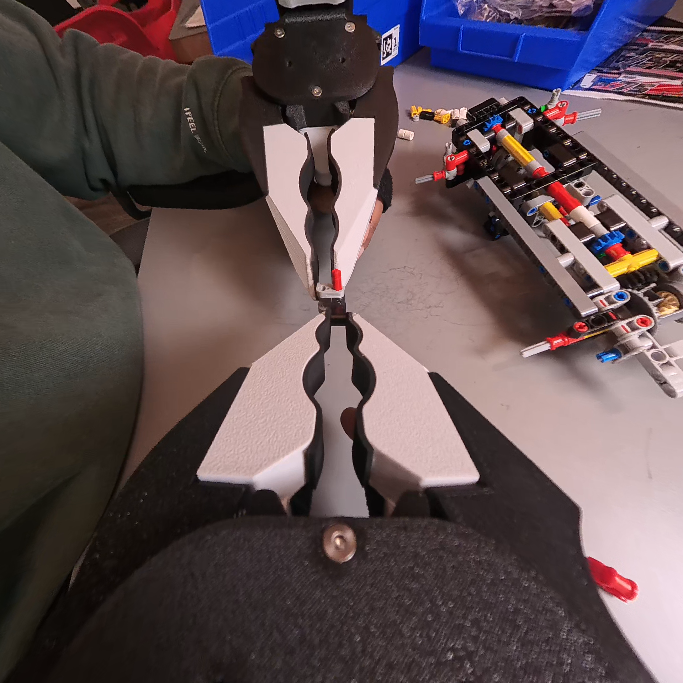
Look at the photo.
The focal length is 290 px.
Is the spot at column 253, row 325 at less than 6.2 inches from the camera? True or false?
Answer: false
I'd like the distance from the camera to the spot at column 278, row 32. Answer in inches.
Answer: 6.4 inches
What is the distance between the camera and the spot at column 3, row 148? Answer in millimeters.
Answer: 196 millimeters
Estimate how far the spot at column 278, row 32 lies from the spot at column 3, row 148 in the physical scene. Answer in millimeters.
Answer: 203 millimeters
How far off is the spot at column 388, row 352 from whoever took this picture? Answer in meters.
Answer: 0.103 meters
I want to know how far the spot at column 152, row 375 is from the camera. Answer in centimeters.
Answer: 21.3 centimeters
